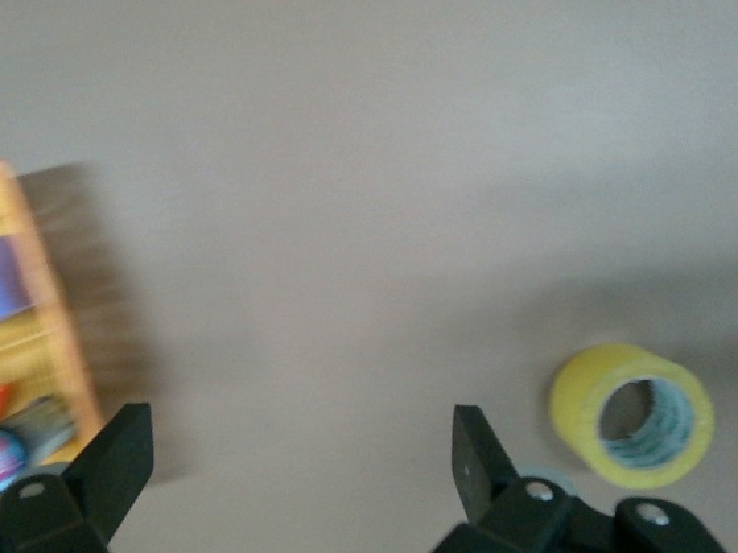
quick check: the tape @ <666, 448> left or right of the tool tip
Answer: right
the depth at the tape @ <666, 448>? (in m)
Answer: 0.416 m
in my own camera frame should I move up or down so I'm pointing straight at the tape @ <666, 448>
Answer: down
